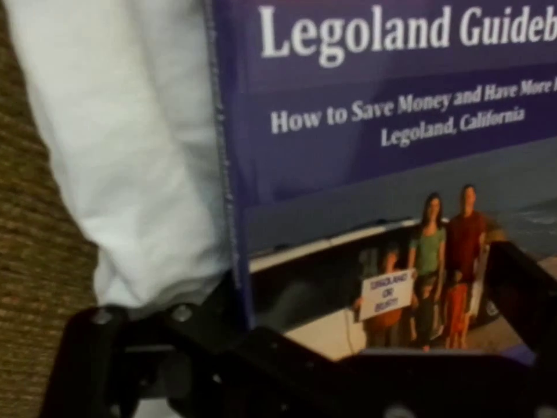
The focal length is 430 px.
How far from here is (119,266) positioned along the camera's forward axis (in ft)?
0.360

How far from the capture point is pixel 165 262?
113 millimetres

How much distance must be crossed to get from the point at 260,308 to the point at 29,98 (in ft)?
0.240

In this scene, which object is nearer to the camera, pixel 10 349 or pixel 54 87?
pixel 54 87

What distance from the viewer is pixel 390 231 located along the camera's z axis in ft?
0.405

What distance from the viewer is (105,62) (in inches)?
3.76

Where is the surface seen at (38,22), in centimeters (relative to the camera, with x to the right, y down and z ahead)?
(-4.9, -3.8, 8.9)

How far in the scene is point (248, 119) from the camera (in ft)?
0.309

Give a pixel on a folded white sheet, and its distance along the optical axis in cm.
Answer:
(129, 175), 10.5 cm

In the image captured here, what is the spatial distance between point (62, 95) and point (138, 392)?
6.4 centimetres

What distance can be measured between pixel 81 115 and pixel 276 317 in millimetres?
69

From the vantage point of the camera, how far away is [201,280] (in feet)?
0.395

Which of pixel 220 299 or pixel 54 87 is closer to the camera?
pixel 54 87

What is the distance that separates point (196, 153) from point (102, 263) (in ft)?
0.130

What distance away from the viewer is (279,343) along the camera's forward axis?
90 mm

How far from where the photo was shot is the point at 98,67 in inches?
3.75

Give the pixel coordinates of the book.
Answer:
(413,115)

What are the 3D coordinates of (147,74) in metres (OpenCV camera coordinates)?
(-0.030, -0.031, 0.100)

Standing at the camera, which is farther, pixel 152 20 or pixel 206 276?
pixel 206 276
